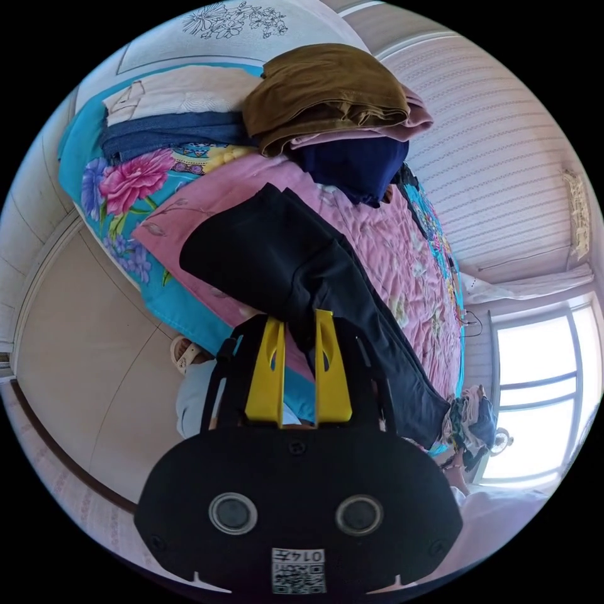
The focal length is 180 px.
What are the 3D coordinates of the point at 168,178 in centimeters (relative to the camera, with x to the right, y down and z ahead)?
(-18.4, -17.4, 15.8)

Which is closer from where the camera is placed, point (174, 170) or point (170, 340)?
point (174, 170)

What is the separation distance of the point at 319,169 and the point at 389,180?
16.2cm

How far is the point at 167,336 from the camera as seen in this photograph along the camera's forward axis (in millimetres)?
611

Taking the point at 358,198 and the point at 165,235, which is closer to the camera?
the point at 165,235

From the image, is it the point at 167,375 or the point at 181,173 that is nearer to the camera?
the point at 181,173

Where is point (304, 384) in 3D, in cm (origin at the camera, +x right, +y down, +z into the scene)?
(-0.1, 12.6, 27.7)

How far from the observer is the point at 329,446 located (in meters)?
0.046

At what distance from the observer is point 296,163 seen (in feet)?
0.898

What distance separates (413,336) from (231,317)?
19.52 inches

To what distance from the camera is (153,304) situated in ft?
0.624

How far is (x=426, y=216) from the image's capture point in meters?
1.035

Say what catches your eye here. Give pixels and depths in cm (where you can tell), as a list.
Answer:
- window (541, 390)
- floor (81, 352)
- pink quilted bedspread (384, 251): 41.4 cm
- black long pants (296, 264)

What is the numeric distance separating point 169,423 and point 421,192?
240.9 centimetres

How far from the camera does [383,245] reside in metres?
0.425

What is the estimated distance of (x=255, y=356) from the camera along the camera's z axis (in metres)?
0.084

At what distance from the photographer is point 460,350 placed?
3.656 ft

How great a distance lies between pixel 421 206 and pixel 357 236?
122.2 centimetres
